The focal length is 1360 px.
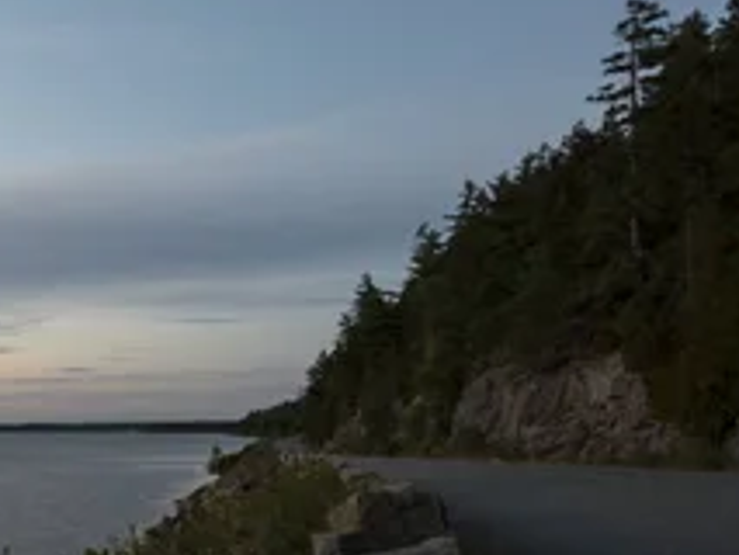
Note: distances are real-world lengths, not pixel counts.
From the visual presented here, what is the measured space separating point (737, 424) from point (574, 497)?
14167 millimetres

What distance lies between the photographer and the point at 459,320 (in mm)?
73614

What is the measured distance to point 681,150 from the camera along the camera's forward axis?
49244mm

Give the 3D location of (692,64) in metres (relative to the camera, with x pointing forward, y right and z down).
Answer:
(54.63, 12.63, -8.35)

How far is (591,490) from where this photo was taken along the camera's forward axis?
24.6 metres

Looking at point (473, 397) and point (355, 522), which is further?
point (473, 397)

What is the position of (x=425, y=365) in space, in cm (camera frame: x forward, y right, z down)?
(7599, 305, 497)

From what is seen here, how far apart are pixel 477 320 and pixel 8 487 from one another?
29.1 m

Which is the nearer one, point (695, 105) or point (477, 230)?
point (695, 105)

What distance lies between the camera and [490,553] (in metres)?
13.6

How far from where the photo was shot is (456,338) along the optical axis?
73.8 meters

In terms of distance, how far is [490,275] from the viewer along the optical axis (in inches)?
2838

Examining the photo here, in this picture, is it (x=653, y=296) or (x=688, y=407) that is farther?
(x=653, y=296)

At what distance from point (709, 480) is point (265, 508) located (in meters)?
13.1

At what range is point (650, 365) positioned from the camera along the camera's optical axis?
45.6 meters

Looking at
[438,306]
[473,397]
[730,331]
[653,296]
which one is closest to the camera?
[730,331]

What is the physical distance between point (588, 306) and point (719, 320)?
19.9m

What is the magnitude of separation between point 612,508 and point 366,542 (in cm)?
1038

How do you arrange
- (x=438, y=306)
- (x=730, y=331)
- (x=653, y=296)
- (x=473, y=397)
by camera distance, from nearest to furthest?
(x=730, y=331) < (x=653, y=296) < (x=473, y=397) < (x=438, y=306)

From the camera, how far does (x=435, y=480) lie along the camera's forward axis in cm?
3344

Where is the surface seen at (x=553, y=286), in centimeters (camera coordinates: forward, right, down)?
(5813, 773, 40)

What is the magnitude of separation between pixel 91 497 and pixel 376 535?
178ft

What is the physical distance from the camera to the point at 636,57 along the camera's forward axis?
64.1 m
